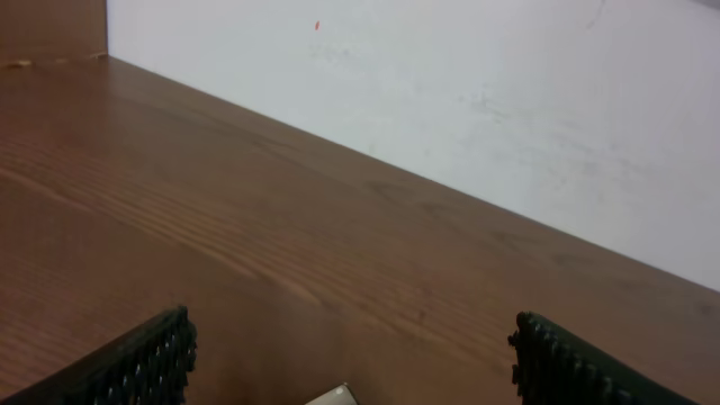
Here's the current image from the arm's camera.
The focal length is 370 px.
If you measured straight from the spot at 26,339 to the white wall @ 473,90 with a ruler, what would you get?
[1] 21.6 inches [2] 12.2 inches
1
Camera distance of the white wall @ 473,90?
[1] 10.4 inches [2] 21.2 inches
2
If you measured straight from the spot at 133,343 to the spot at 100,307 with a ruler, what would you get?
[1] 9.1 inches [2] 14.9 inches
1
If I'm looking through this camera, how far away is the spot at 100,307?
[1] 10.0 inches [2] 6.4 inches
1
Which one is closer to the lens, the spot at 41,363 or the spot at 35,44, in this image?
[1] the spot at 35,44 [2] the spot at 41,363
2
